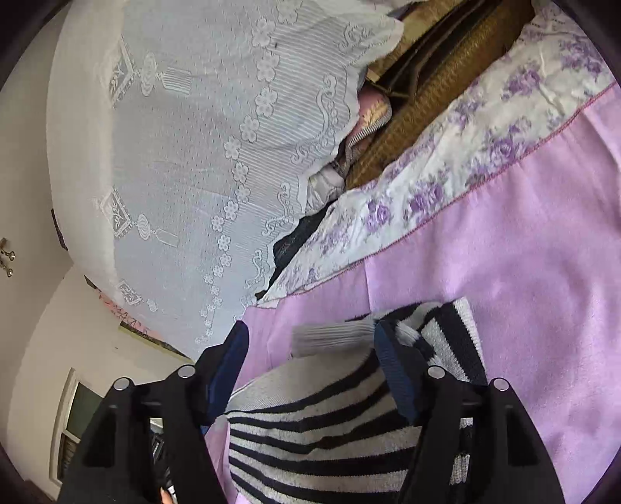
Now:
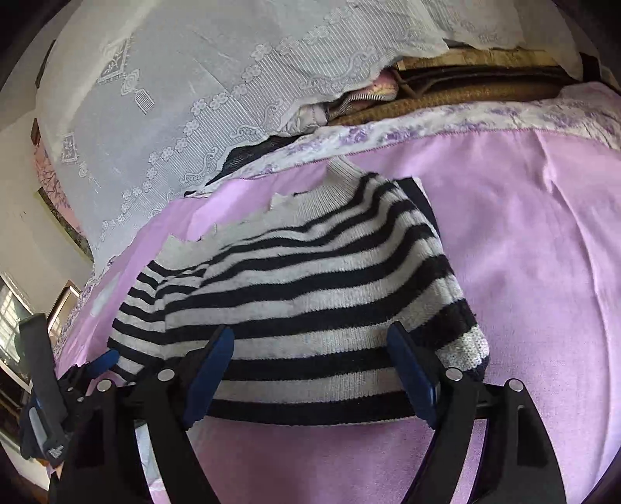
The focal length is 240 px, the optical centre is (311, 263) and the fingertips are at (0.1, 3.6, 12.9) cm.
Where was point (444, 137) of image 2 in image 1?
[479, 192]
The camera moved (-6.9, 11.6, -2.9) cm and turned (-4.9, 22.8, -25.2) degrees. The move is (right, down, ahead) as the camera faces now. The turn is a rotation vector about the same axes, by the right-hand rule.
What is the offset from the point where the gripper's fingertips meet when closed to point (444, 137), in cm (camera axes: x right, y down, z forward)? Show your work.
In image 1: (479, 192)
Lens distortion: too large to triangulate
Depth ≈ 20.3 cm
Right of the camera ≈ 14.4 cm
Down from the camera ≈ -13.8 cm
Offset = (right, down, depth) - fingertips = (14.4, -13.8, 20.3) - (0.1, 3.6, 12.9) = (14.3, -17.4, 7.4) cm
Would the fingertips close on that exact spot? no
